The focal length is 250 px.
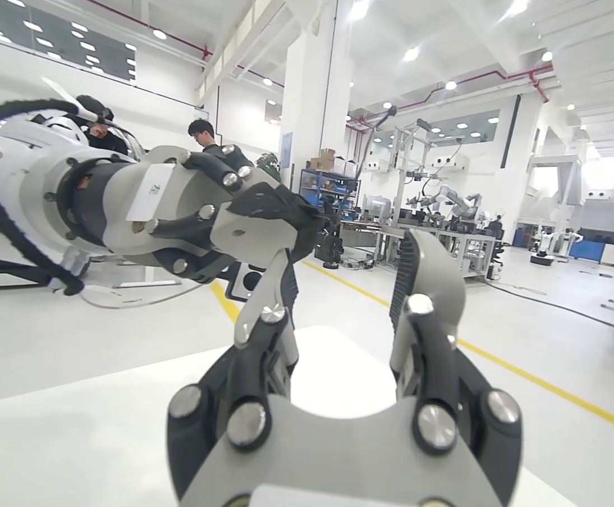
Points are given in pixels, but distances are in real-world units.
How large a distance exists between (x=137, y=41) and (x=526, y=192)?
29.726ft

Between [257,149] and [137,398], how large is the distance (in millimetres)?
7094

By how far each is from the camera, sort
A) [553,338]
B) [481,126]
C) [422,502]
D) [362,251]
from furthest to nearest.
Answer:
[481,126] → [362,251] → [553,338] → [422,502]

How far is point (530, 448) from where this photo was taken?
104.8cm

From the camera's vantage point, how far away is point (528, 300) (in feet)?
10.143

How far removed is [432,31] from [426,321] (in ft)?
20.148

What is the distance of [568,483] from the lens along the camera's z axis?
89.6 centimetres

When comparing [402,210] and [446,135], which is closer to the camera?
[402,210]

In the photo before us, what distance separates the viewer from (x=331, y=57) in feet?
15.509

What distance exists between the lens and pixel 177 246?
15.4 centimetres

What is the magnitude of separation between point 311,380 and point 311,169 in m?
4.901

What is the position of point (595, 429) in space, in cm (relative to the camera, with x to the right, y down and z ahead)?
(155.5, 95.7, 114.4)

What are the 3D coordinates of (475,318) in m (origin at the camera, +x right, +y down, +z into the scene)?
(1.789, 0.692, 2.406)

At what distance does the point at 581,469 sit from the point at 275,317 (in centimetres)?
176.9

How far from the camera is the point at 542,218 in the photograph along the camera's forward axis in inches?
200.98

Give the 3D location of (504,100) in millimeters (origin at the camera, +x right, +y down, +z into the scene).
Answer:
(4519, -3508, 4992)

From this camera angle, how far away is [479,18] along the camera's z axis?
3.485 m

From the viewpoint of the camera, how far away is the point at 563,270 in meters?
4.864

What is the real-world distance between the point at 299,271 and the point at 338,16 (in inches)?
191.16

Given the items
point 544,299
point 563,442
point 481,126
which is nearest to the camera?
point 563,442

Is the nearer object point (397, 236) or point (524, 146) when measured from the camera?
point (397, 236)

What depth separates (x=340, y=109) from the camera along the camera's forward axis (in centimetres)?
498.3
